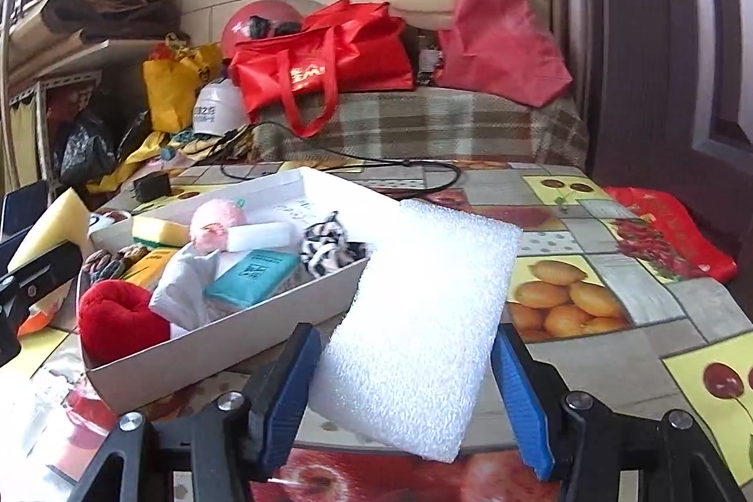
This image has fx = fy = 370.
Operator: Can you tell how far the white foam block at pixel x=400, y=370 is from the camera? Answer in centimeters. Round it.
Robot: The camera is 10 centimeters from the white foam block at pixel x=400, y=370.
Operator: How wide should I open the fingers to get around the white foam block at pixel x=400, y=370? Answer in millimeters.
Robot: Close to 46 millimeters.
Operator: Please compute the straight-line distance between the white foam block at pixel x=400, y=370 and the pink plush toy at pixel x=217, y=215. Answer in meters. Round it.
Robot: 0.29 meters
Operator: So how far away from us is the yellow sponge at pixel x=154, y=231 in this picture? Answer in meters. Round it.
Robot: About 0.30 meters from the camera.
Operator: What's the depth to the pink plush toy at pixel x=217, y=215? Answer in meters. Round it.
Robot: Looks like 0.32 meters.
